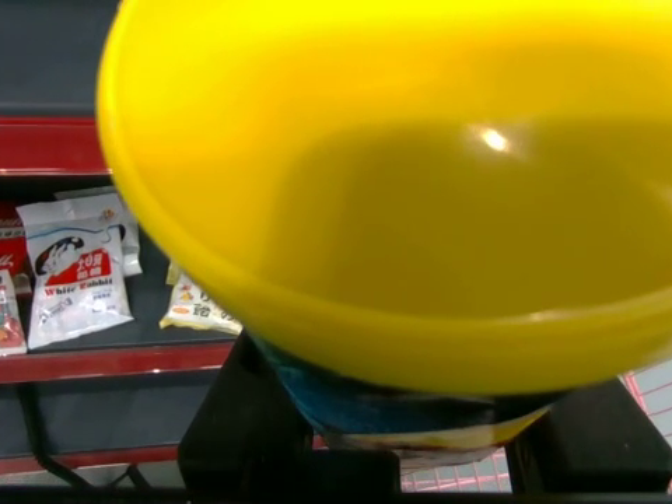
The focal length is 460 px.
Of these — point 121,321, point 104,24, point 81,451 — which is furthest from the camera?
point 81,451

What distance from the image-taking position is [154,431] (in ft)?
3.217

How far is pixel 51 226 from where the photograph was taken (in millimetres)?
706

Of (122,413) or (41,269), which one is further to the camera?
(122,413)

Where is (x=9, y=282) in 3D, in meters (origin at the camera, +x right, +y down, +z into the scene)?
(-0.460, 0.043, 0.668)

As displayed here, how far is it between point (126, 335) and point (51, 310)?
10.8 cm

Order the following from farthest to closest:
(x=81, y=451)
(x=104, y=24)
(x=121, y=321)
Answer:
1. (x=81, y=451)
2. (x=121, y=321)
3. (x=104, y=24)

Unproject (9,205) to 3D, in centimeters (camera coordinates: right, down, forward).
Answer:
(-54.0, -7.8, 78.3)

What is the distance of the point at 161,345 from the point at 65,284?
0.163m

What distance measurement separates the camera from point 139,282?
0.713 metres

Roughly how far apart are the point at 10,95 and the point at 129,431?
0.845 m

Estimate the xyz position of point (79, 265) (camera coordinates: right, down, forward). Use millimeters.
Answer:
(-373, 20, 683)

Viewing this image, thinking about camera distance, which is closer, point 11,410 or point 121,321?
point 121,321

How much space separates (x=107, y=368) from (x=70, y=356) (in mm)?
51

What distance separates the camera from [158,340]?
2.198 ft

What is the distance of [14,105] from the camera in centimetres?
31.7

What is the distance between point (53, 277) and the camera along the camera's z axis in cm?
67.5

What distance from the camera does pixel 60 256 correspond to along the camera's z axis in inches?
27.01

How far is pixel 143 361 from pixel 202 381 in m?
0.370

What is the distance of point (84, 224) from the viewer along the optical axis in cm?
71.2

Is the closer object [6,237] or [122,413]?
[6,237]

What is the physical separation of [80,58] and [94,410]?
34.25 inches

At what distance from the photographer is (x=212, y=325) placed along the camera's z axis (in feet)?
2.190
